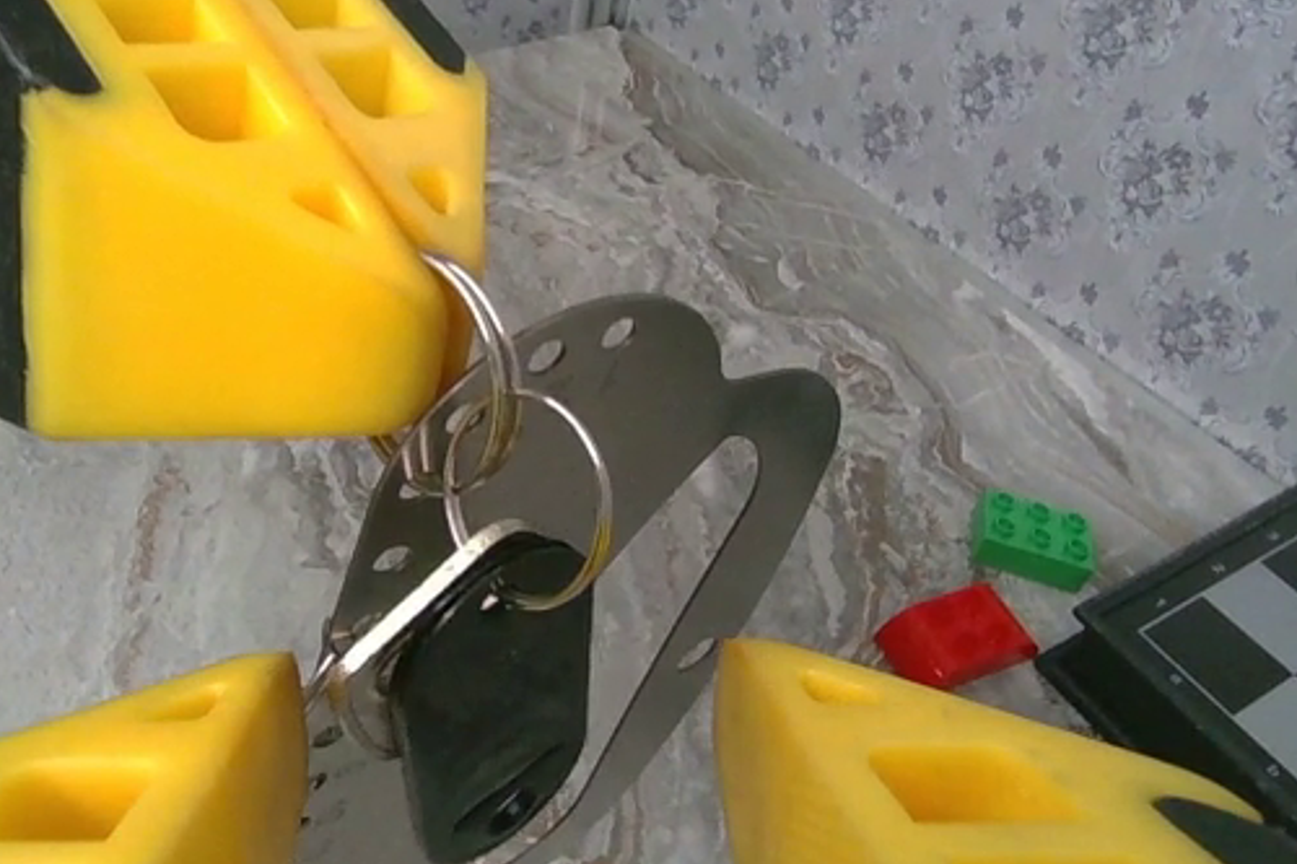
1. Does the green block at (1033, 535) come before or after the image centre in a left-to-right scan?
after
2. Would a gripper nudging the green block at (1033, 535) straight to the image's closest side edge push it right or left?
right
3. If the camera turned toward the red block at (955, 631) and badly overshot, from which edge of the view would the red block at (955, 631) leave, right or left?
left
